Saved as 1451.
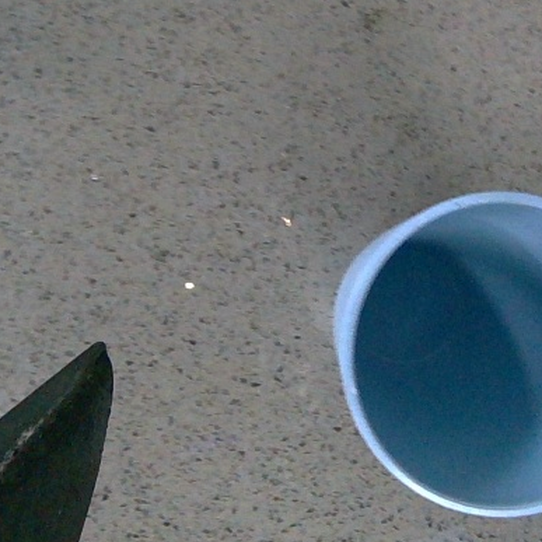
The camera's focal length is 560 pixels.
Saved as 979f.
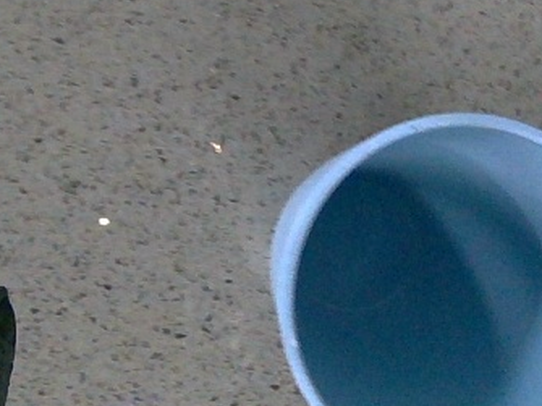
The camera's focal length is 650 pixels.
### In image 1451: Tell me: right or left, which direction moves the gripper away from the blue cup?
left

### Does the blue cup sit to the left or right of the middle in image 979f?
right

